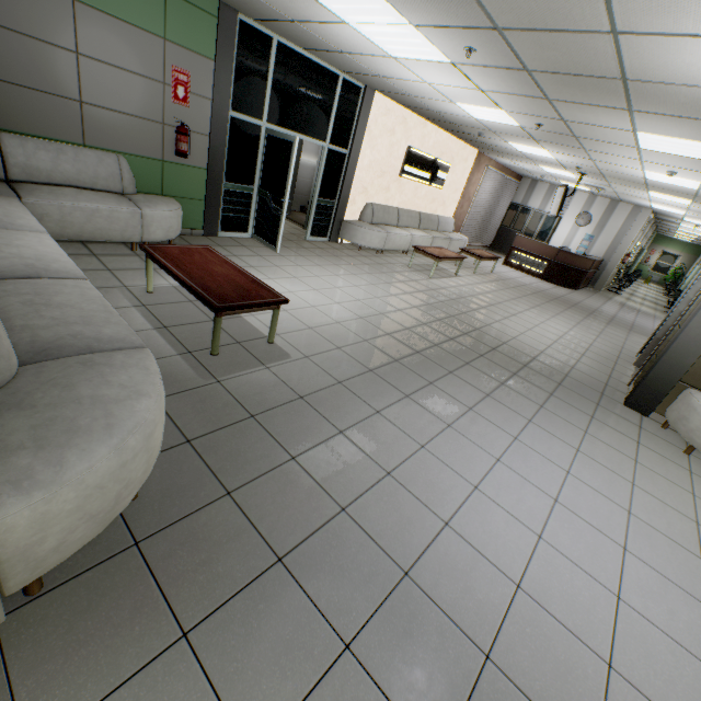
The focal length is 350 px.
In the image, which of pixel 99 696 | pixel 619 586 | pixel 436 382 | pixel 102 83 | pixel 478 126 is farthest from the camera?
pixel 478 126

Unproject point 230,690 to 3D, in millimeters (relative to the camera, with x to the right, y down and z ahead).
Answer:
(-468, 1327, 1367)

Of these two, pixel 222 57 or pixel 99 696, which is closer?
pixel 99 696

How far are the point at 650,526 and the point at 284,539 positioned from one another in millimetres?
2966

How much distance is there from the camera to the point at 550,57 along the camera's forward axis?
11.6 feet

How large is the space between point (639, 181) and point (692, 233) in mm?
13758

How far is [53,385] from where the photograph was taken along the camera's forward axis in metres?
1.61

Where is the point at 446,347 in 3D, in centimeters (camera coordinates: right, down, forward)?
(135, -4, 493)

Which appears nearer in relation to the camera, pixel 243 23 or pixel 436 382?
pixel 436 382

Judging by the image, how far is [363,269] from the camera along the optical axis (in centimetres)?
737

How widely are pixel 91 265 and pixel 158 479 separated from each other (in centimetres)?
340

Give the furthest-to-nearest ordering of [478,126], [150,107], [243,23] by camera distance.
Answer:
[478,126] → [243,23] → [150,107]

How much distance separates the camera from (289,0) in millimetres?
4129

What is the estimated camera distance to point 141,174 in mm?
5289

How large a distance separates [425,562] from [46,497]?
73.3 inches

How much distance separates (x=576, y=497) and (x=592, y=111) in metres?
4.95

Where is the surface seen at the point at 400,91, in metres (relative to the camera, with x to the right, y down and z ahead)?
(0.98, -5.09, 6.88)

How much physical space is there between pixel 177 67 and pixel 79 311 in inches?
187

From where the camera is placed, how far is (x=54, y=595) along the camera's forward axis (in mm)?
1472

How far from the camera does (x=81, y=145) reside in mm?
4641

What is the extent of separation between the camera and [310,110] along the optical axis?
267 inches

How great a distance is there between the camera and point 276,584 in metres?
1.74

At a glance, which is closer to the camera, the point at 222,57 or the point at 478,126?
the point at 222,57
